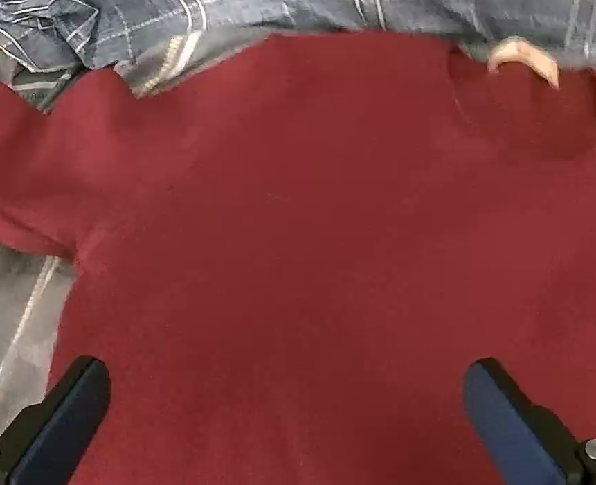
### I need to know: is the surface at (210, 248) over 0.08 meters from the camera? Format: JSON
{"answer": true}

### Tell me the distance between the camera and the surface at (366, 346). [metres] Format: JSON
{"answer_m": 0.131}

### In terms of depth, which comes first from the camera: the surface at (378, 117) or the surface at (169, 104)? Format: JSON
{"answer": "surface at (378, 117)"}

